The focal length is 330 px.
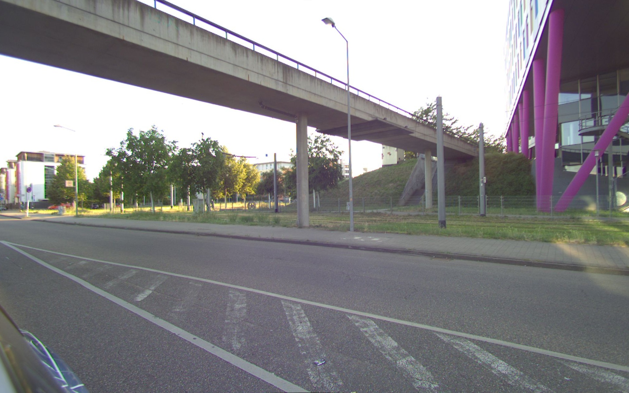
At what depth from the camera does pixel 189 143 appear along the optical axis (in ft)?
77.0

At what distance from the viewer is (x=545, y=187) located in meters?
23.4

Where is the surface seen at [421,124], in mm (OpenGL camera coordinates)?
(8809, 5470, -25861)

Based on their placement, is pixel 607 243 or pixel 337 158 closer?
pixel 607 243

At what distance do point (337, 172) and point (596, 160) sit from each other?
20158mm

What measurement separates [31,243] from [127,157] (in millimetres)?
17784

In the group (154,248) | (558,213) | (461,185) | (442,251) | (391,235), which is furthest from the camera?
(461,185)

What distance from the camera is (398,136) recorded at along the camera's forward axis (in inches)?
949

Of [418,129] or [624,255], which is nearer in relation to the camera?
[624,255]

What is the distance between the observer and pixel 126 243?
1189 cm

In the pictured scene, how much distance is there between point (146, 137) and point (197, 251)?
21.1 meters

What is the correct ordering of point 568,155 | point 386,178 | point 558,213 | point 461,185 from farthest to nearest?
point 386,178 → point 461,185 → point 568,155 → point 558,213

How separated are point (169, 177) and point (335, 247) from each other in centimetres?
1686

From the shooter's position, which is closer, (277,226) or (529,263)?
(529,263)

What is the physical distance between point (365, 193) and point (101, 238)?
105 ft

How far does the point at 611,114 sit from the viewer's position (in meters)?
24.5

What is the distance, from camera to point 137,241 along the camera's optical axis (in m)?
12.8

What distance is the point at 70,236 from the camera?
14.8 m

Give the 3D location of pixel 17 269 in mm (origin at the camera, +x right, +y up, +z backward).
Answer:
(-6541, -1604, -7324)

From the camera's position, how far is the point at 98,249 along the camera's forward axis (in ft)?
34.0

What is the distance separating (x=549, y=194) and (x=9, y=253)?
96.9 ft

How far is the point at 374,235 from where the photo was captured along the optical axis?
12.8 metres

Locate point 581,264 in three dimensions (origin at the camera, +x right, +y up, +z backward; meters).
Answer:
(5.99, -1.49, -7.21)
